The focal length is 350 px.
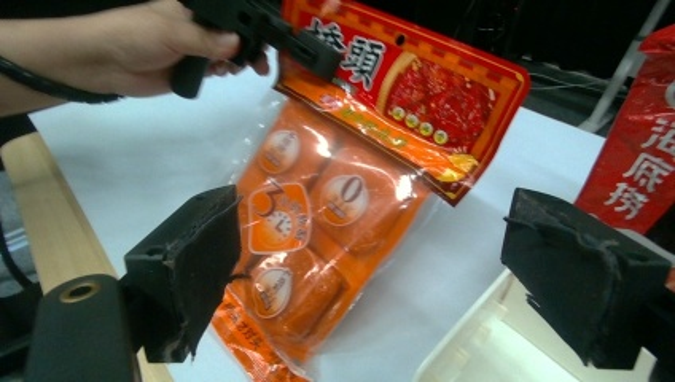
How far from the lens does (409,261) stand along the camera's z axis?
291mm

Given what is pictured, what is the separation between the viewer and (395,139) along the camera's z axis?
23.7cm

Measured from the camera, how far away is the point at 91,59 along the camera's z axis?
0.865 feet

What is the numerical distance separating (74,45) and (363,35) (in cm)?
21.6

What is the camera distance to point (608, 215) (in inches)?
8.19

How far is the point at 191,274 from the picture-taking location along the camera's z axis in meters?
0.07

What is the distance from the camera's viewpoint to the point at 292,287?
9.30 inches

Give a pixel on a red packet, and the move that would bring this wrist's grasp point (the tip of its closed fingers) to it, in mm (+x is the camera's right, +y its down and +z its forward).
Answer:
[637, 159], offset (156, -26, 76)

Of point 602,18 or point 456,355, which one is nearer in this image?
point 456,355

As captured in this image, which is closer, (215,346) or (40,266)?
(215,346)

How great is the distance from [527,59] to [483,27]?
1.934 feet

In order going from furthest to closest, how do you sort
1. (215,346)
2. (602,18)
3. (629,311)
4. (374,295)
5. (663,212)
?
(602,18) → (374,295) → (215,346) → (663,212) → (629,311)

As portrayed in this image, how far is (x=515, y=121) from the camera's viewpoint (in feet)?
1.45

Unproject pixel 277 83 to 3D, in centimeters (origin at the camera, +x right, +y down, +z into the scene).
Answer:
(-4.7, -8.8, 28.1)

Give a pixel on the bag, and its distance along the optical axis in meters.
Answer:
(343,198), 0.236 meters

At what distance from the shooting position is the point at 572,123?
1.55 m

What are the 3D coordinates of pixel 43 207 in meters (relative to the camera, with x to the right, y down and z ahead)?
(-0.303, 0.017, 0.355)

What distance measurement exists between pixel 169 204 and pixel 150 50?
14.9 cm

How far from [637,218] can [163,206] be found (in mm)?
374
